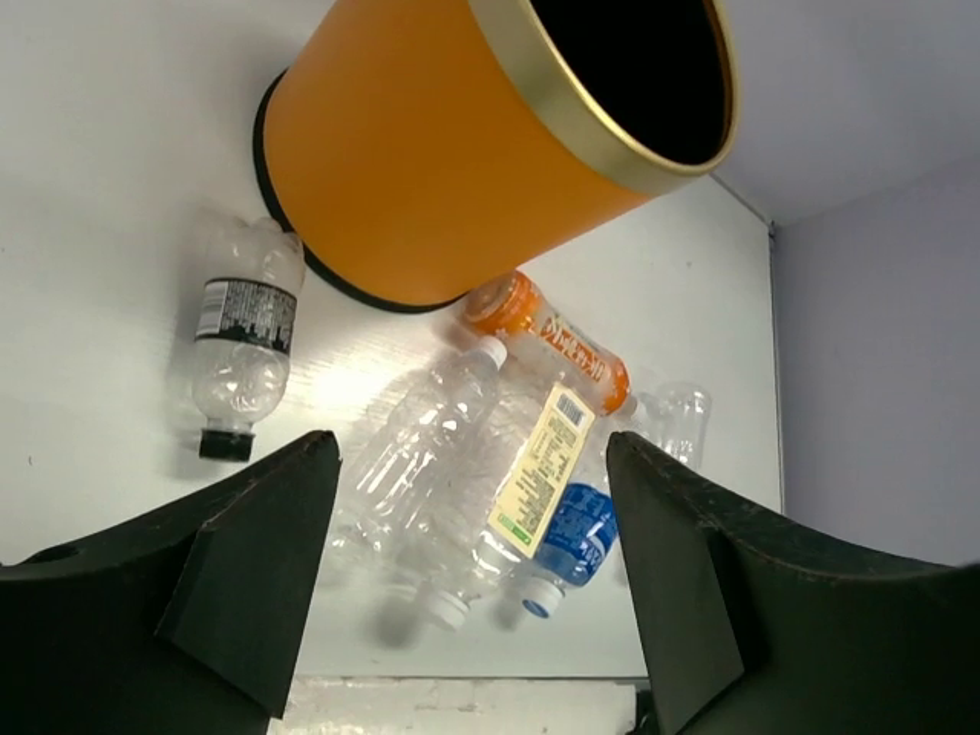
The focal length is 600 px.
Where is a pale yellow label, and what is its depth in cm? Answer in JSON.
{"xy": [529, 498], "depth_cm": 44.9}
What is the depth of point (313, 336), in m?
0.45
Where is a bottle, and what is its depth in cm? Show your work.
Location: (256, 268)
Edges: (197, 332), (289, 346)
Span in pixels = sqrt((289 - 197)**2 + (346 - 332)**2) = 93 px
Actual span ~ 5.4 cm
Depth = focal length * actual span / span in pixels = 600 * 5.4 / 93 = 34.8 cm
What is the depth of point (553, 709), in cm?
52.6
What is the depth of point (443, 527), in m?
0.47
